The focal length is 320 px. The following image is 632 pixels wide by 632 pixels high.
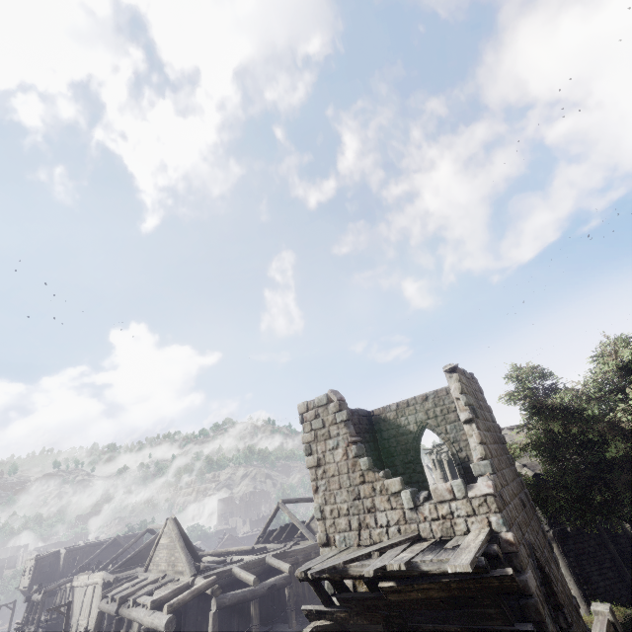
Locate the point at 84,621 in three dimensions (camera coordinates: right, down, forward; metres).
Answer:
(-19.50, 25.74, 26.61)

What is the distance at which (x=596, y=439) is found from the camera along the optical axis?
37.2 ft

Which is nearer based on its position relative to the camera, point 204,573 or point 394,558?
point 394,558

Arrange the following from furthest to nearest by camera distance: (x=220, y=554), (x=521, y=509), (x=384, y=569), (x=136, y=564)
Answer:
(x=136, y=564)
(x=220, y=554)
(x=521, y=509)
(x=384, y=569)

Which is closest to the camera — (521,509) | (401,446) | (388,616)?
(388,616)

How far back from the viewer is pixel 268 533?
27828mm

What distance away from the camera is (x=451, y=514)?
879cm

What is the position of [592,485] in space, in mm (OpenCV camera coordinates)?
(10464, 6398, 11938)

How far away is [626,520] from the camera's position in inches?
520

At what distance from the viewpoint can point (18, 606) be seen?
65438 millimetres

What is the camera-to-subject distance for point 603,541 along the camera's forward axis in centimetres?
1767

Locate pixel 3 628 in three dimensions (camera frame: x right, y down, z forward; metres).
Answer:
(-63.02, 63.02, 63.72)

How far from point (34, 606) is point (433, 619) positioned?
142 feet

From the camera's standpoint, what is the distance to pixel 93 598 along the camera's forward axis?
26859mm

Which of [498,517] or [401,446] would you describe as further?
[401,446]

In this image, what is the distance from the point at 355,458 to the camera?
10938mm

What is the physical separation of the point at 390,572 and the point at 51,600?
168 ft

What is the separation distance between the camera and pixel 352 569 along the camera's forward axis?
8.03 meters

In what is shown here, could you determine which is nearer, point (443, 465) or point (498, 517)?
point (498, 517)

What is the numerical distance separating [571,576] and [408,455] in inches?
467

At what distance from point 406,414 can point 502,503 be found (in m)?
7.22

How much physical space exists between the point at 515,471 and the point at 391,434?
5386mm

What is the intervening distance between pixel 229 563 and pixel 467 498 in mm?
19351
